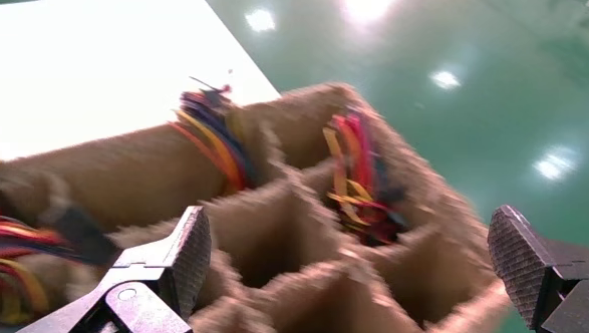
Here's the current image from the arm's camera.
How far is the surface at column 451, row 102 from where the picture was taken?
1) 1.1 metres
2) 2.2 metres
2) 2.2 metres
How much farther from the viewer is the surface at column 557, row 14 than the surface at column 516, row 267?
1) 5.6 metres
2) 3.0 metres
2) 3.0 metres
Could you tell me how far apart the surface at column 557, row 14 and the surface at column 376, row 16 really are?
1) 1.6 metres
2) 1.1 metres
1) 1.6 metres
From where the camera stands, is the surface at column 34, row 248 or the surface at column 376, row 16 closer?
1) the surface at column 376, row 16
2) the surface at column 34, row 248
2) the surface at column 34, row 248
